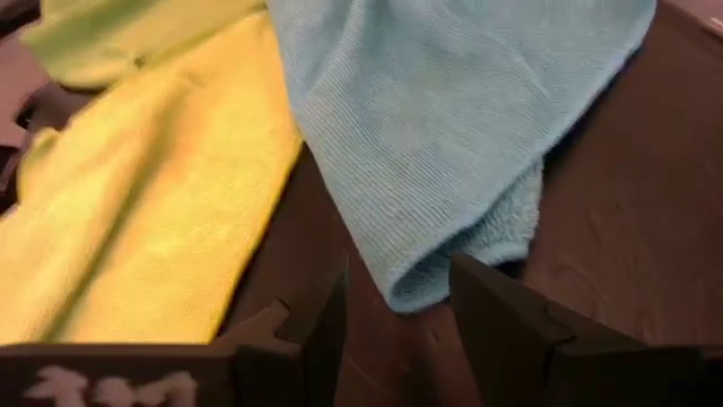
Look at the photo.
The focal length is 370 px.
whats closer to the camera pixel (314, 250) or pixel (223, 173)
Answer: Pixel (314, 250) is in front.
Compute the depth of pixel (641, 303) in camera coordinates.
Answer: 4.6 inches from the camera.
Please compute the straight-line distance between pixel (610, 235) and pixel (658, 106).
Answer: It comes to 2.5 inches.
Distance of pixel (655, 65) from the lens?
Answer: Close to 6.2 inches.
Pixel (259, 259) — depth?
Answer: Roughly 7.0 inches.
